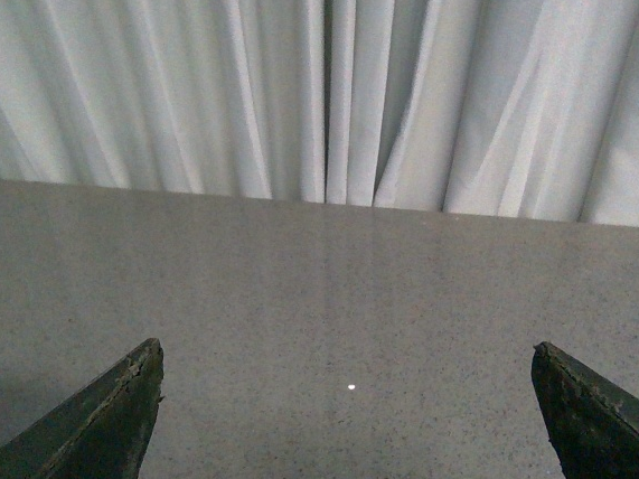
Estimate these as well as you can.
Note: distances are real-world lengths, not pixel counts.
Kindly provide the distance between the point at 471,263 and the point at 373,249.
roughly 12.4 cm
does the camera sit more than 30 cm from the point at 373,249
Yes
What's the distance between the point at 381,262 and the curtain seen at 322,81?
My estimate is 25.1 cm.
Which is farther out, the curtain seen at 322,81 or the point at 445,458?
It would be the curtain seen at 322,81.
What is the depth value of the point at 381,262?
That's 56.0 cm.
